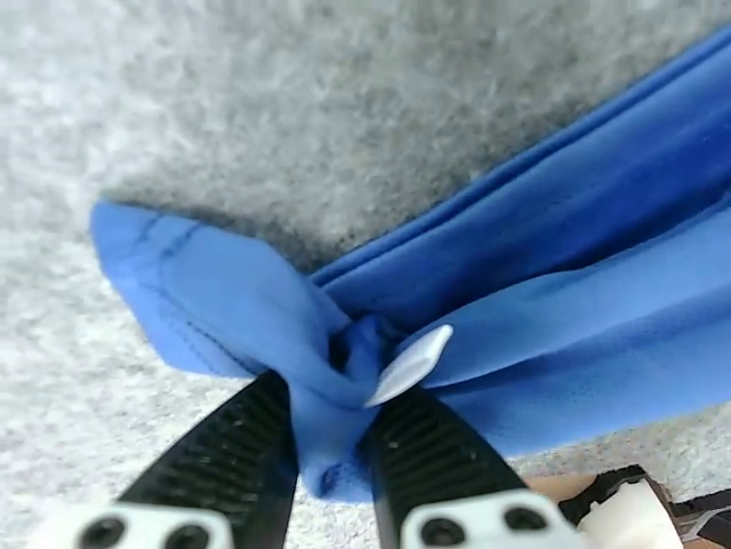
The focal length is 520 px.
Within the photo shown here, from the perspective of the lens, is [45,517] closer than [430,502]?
No

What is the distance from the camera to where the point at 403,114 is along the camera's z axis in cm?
8.6

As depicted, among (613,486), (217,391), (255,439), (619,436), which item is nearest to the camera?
(255,439)

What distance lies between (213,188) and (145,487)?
49 mm

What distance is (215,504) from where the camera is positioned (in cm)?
8.0

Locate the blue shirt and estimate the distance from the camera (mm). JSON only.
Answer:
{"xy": [549, 262], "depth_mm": 104}

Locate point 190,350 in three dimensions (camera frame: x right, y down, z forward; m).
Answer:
(-0.032, 0.016, 0.102)

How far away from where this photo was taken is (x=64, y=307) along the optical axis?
99 millimetres

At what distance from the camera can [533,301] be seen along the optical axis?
0.106 m

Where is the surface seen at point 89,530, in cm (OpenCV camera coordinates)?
(-3.6, 3.5, 7.1)

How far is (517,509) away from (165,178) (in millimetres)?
75

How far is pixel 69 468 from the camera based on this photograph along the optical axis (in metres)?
0.129

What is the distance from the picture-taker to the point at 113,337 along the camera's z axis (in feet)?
0.346

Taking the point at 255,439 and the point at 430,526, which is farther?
the point at 255,439

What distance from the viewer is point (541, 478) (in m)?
0.188

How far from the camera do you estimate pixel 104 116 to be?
79mm

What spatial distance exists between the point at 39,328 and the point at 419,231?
0.076 metres
